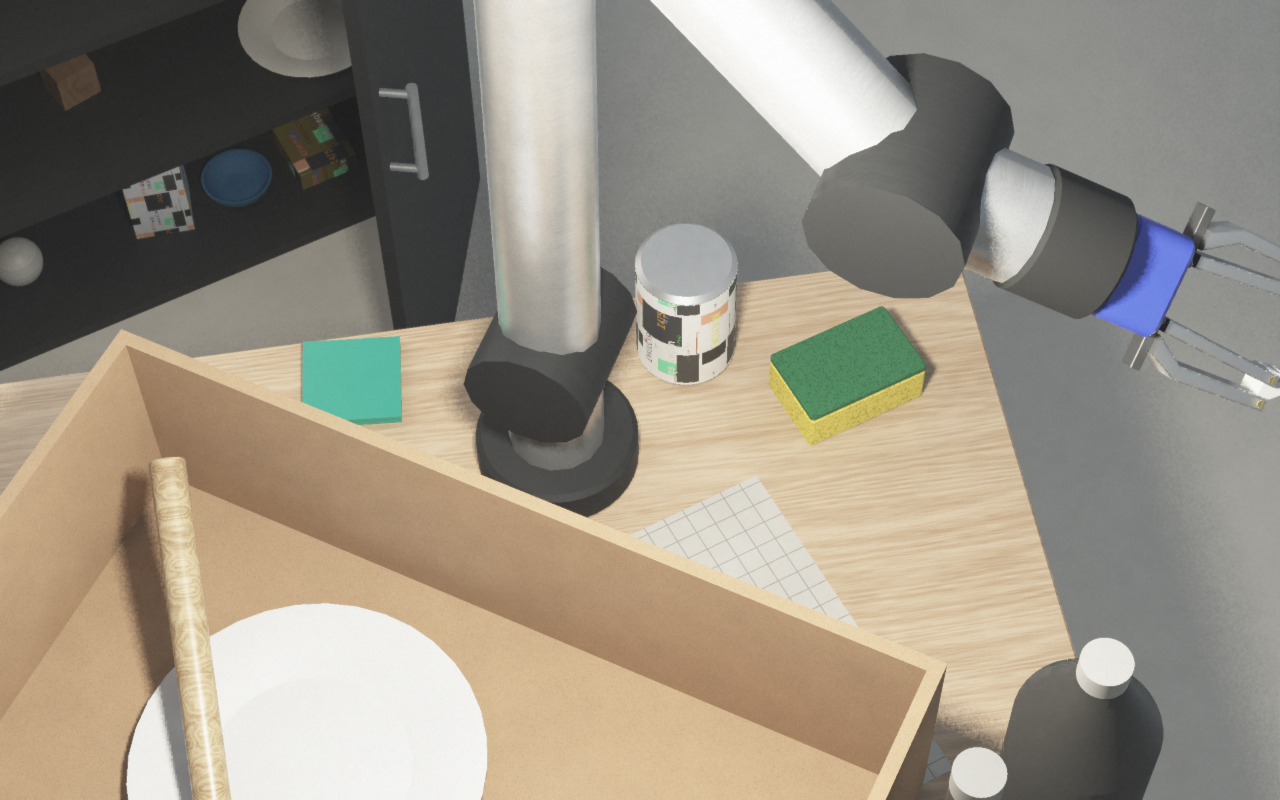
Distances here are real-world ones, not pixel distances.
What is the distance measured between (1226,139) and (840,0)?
51.3cm

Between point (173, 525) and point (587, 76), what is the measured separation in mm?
448

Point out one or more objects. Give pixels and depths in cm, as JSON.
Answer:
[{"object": "tile", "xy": [354, 379], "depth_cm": 184.0}, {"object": "sponge", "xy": [846, 375], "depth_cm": 180.0}]

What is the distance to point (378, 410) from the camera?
71.83 inches

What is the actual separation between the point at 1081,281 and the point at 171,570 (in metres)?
0.661

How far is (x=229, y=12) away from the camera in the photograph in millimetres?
2802

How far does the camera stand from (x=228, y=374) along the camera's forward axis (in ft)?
5.402

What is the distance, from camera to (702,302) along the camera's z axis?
1.755 metres

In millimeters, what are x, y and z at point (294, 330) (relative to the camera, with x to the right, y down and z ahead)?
(-399, -80, 2839)

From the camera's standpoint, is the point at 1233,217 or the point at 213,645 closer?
the point at 213,645

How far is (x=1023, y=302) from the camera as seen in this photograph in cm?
285.2

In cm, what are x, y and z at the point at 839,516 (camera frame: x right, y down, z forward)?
(14.4, 8.4, 177.9)

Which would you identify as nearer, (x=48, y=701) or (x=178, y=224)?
(x=48, y=701)

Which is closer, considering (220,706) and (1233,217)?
(220,706)

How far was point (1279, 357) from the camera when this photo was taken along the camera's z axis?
110.44 inches

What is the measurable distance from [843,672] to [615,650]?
0.630 ft

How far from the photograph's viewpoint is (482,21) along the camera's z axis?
139.3 centimetres

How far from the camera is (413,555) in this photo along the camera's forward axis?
5.636ft
